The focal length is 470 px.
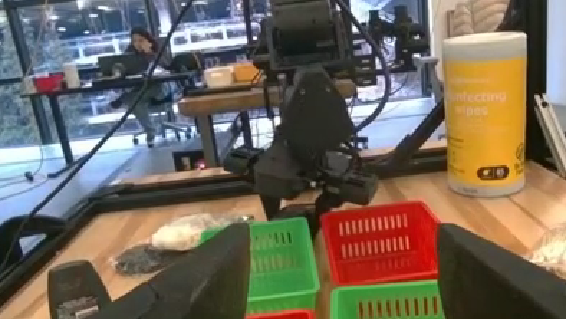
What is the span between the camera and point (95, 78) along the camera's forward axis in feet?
13.246

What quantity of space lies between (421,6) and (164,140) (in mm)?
2547

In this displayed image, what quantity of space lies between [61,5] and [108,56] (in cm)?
82.2

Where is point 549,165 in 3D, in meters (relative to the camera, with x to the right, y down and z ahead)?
(0.420, 0.010, 0.708)

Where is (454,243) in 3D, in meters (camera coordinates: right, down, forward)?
(0.035, 0.017, 0.093)

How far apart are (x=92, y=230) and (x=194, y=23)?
367.1 cm

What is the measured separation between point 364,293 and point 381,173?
1.402 ft

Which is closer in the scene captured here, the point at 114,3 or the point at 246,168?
the point at 246,168

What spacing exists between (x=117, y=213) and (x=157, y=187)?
3.40 inches

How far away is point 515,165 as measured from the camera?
0.613 meters

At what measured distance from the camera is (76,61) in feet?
14.295

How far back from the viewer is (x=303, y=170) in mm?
502

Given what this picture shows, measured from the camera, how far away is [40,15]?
14.277 feet

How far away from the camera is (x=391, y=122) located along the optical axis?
3.426 metres

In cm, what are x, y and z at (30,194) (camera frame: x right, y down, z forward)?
(-202.7, 28.5, 384.2)

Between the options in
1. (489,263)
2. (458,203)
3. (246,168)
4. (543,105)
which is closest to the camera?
(489,263)

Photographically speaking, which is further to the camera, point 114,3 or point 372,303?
point 114,3

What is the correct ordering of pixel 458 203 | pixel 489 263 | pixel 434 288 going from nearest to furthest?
pixel 489 263 → pixel 434 288 → pixel 458 203

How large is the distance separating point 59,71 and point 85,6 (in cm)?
67.7

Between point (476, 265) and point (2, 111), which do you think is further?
point (2, 111)

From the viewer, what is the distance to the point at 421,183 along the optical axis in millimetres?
712

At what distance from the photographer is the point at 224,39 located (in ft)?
13.503

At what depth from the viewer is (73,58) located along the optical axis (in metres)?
4.422
